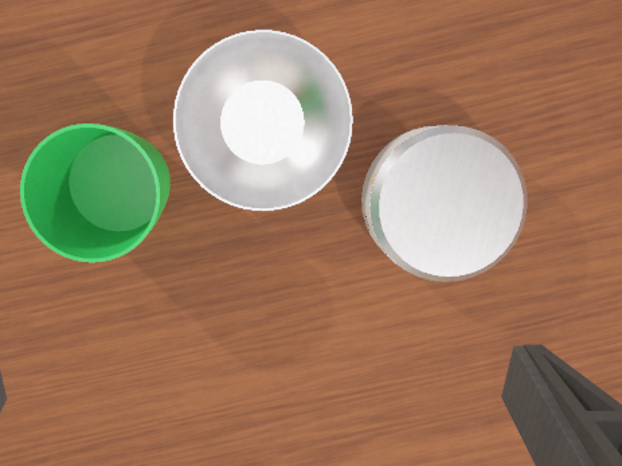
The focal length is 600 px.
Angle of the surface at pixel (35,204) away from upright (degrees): 2
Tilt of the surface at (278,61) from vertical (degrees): 50
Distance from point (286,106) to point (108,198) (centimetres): 11.5
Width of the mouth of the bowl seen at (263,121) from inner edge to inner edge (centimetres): 9.3
